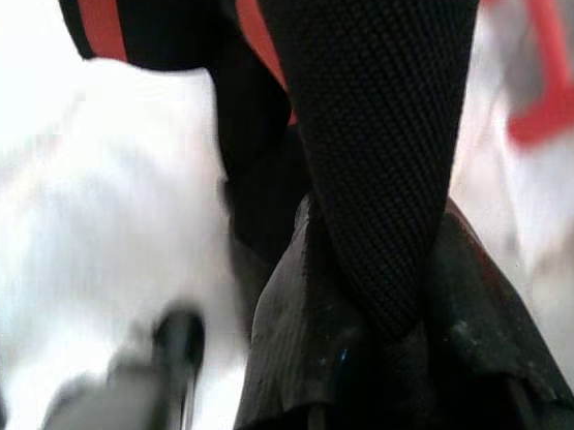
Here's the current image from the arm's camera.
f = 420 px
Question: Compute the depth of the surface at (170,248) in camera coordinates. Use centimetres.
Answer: around 62.6 cm

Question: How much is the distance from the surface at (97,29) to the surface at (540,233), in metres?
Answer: around 0.851 m

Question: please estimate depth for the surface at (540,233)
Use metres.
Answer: around 0.786 m

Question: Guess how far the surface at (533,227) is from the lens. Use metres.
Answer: around 0.783 m

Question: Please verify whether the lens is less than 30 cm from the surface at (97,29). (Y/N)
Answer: Y

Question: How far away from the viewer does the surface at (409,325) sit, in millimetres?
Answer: around 60 mm

